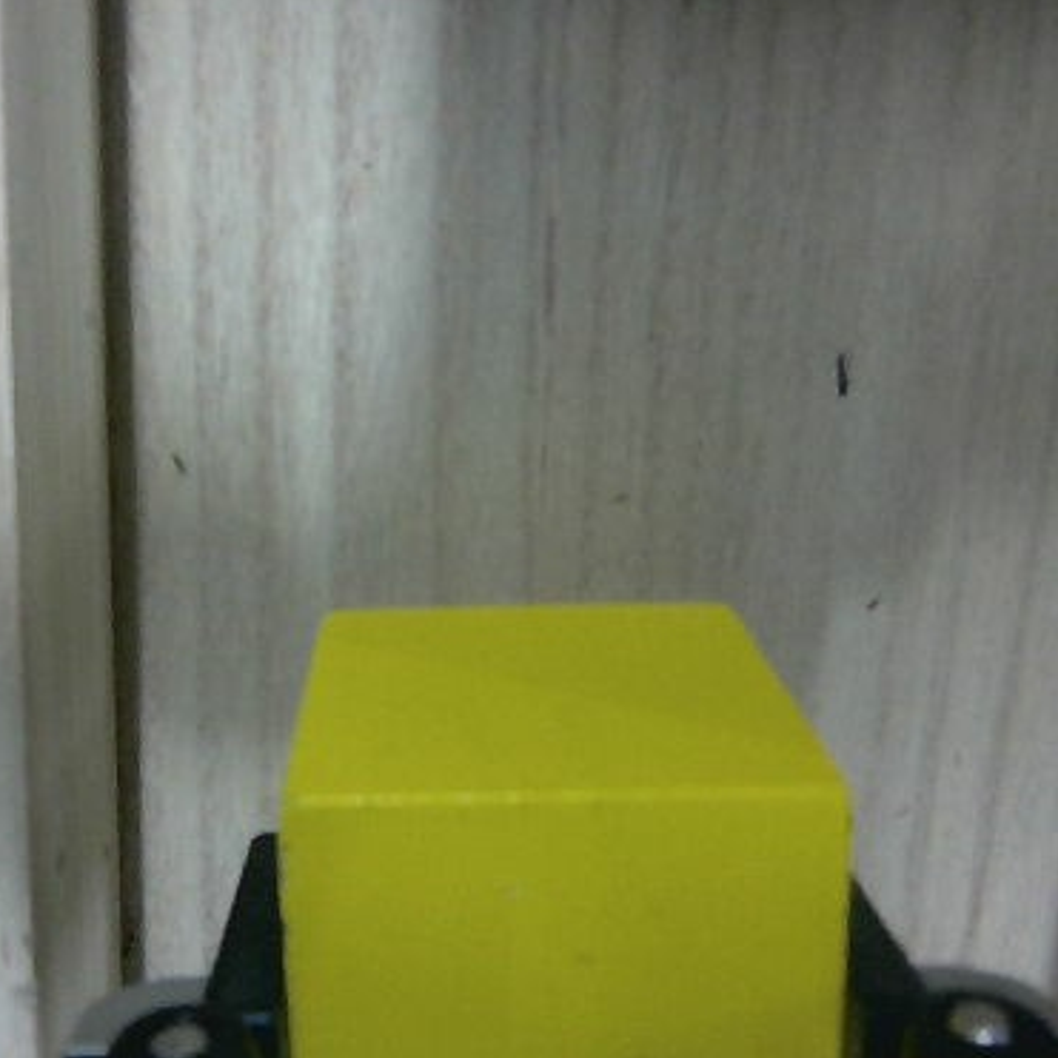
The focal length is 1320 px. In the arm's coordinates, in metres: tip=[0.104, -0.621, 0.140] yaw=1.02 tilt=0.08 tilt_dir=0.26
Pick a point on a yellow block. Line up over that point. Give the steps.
Yellow block: pixel (568, 822)
Where the gripper would land: (535, 901)
Error right in the image ≈ -0.002 m
Error up in the image ≈ 0.029 m
Image right, in the arm's axes = (cos(yaw), sin(yaw)) = (cos(1.02), sin(1.02)) = (0.523, 0.852)
Image up, in the arm's axes = (-sin(yaw), cos(yaw)) = (-0.852, 0.523)
Move = error right * image right + error up * image up = -0.002 * (0.523, 0.852) + 0.029 * (-0.852, 0.523) = (-0.026, 0.013) m
New position = tip + move = (0.104, -0.621) + (-0.026, 0.013) = (0.078, -0.608) m
Length of the move = sqrt((-0.026)^2 + 0.013^2) = 0.029 m
Lined up before moving (within 0.02 m)? 0.029 >= 0.02, so no
